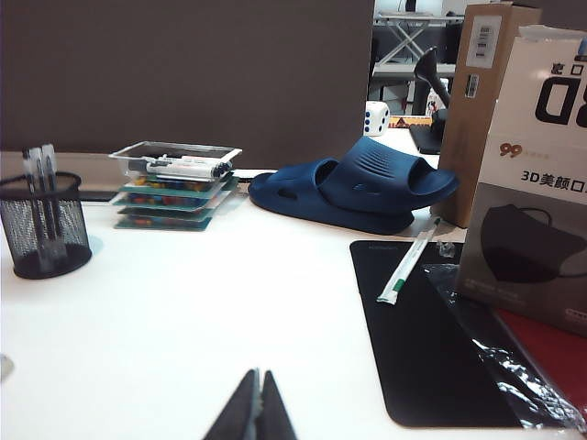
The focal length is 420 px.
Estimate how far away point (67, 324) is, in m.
0.40
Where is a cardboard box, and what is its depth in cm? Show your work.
Position in the image: (525, 252)
Edge pixels: (521, 29), (521, 313)
Apparent size = 313 − 29 = 284 px
True size ≈ 25.3 cm
Depth = focal length × true size / apparent size = 420 × 25.3 / 284 = 37.4 cm
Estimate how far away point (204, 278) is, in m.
0.47
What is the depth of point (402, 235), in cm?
58.3
